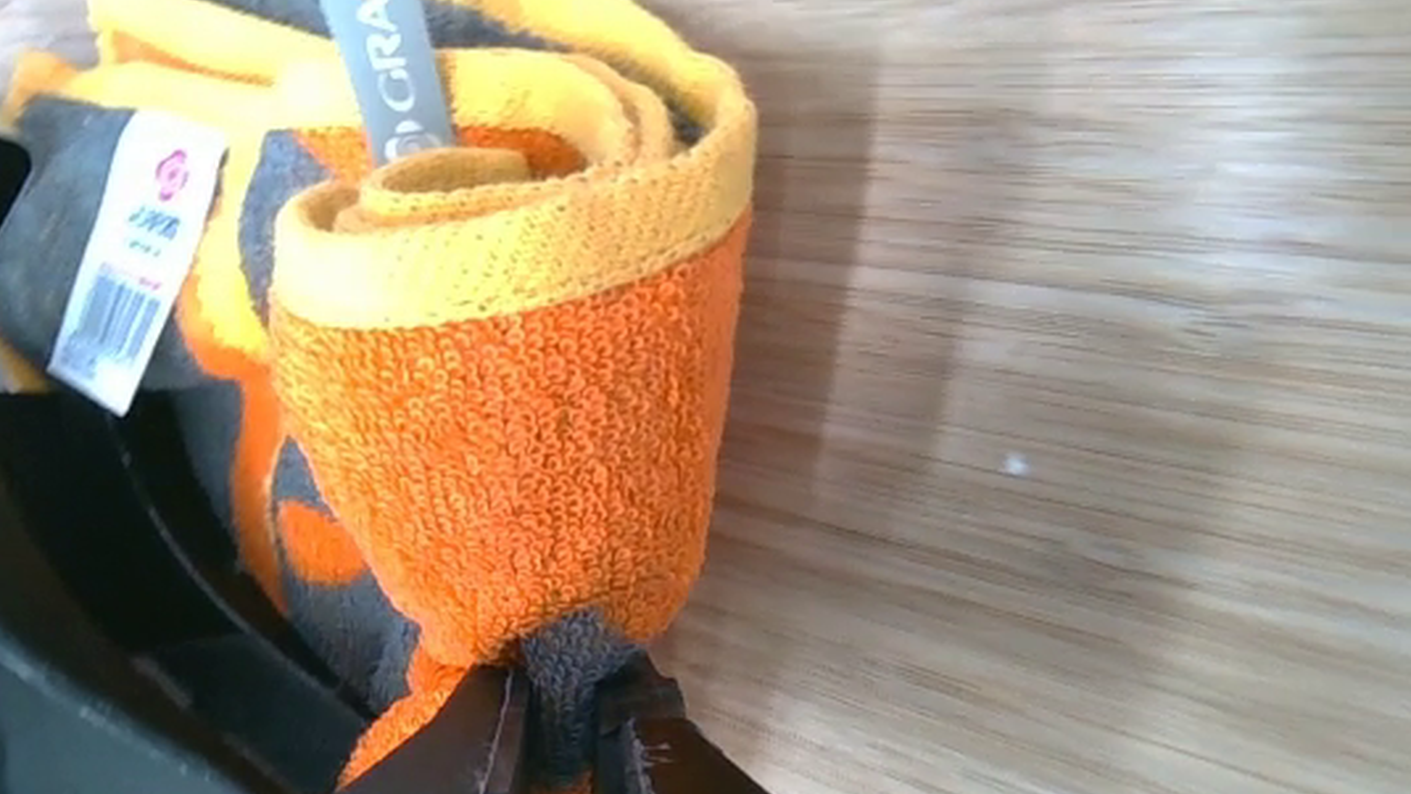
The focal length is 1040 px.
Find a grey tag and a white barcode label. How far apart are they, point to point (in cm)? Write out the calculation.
Grey tag: pixel (367, 9), depth ≈ 12.6 cm
White barcode label: pixel (164, 172), depth ≈ 16.4 cm
Gap in the image plane ≈ 4.1 cm
Depth gap = 16.4 - 12.6 = 3.8 cm
Distance = √(gap in the image plane² + depth gap²) = √(4.1² + 3.8²) = 5.6 cm
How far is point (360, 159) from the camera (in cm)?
14.2
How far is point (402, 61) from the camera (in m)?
0.13
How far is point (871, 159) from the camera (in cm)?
11.9
